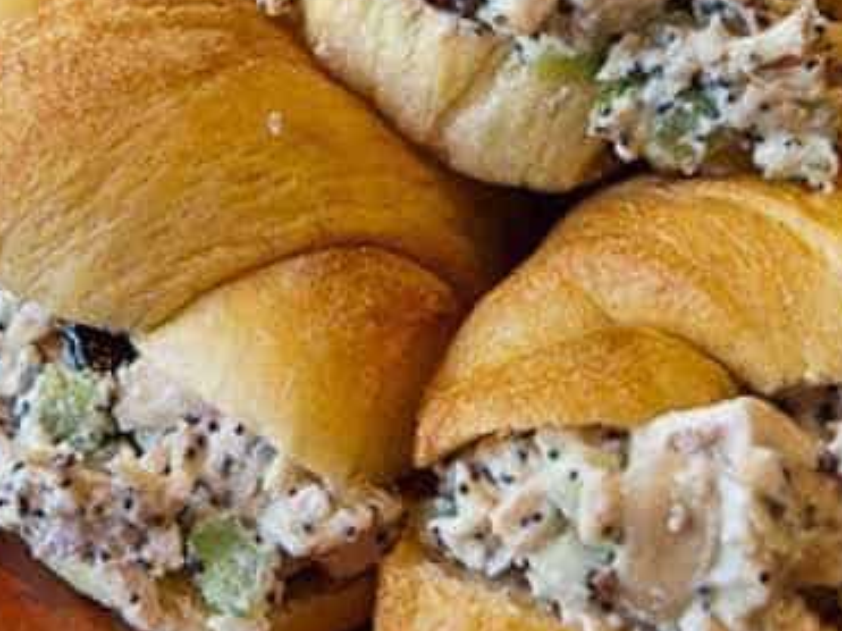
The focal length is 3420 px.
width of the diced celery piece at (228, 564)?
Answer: 11 mm
